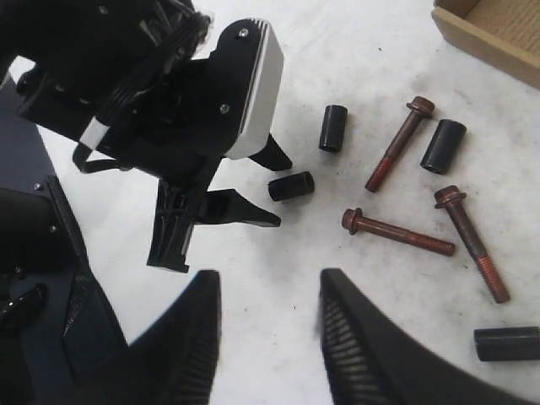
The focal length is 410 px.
<question>What's the physical length of the short sleeve near x=291, y=186?</question>
<answer>I'd say 3.7 centimetres.</answer>
<question>Would a ruler show the short sleeve near x=291, y=186 as wider than 3 centimetres? True or false?</question>
<answer>False</answer>
<question>How far is it from the cardboard box near x=481, y=38 over to the short sleeve near x=291, y=186?</question>
<answer>Looks like 15.9 centimetres.</answer>
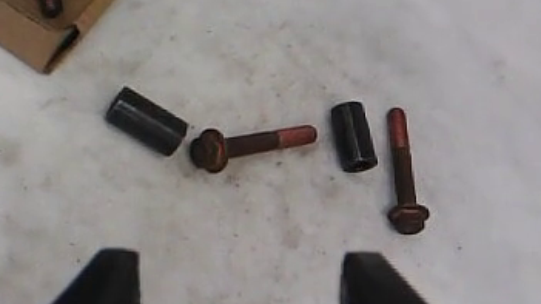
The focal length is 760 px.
<question>What's the physical length of the short black sleeve near x=147, y=122?</question>
<answer>I'd say 3.5 centimetres.</answer>
<question>Would a ruler show the short black sleeve near x=147, y=122 as wider than 3 centimetres? True or false?</question>
<answer>False</answer>
<question>How far is it from the short black sleeve near x=147, y=122 over to the reddish rusty bolt near x=253, y=147?</question>
<answer>Looks like 5.7 centimetres.</answer>
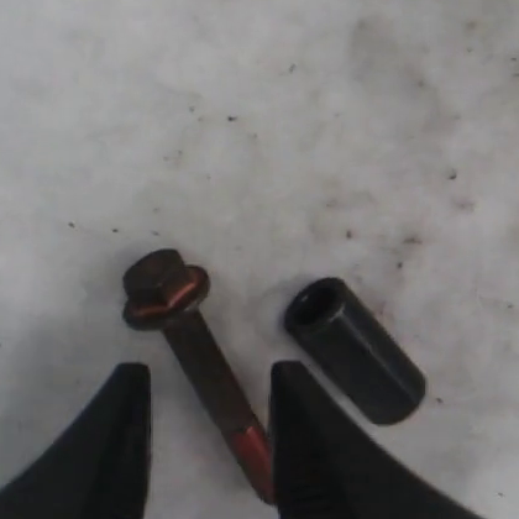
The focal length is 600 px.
<question>What's the physical length of the single black sleeve near x=354, y=354?</question>
<answer>I'd say 3.8 centimetres.</answer>
<question>Would a ruler show the single black sleeve near x=354, y=354 as wider than 4 centimetres? True or false?</question>
<answer>False</answer>
<question>How far is it from the single loose bolt near x=188, y=328 over to the single black sleeve near x=354, y=354?</question>
<answer>Looks like 3.8 centimetres.</answer>
